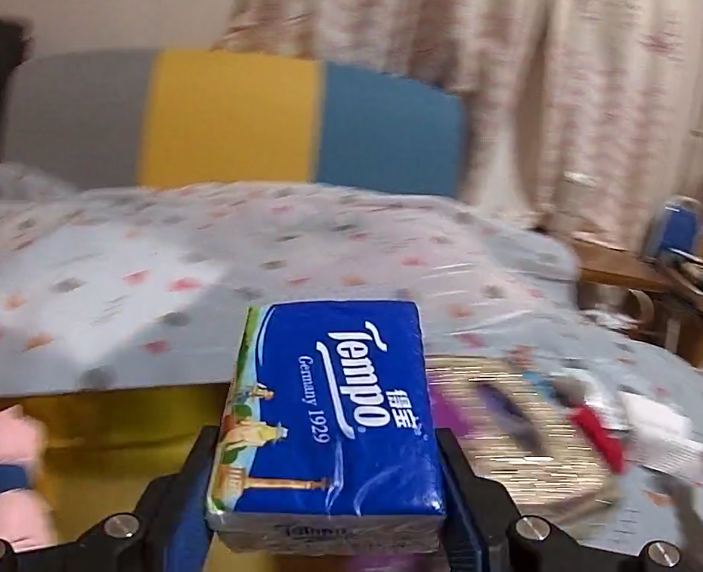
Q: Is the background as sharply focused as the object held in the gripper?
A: No, the background appears blurrier than the held object.
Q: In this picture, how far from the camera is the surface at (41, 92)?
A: 83.1 centimetres.
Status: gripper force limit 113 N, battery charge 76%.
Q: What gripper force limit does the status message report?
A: The status message reports a gripper force limit of 113 N.
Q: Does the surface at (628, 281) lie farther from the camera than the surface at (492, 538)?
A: Yes.
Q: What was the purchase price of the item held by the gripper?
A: The purchase price cannot be determined from this photo.
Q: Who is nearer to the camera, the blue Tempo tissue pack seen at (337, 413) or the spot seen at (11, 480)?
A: The blue Tempo tissue pack.
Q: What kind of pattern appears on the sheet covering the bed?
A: The sheet has a scattered pattern of small coloured spots on a pale background.
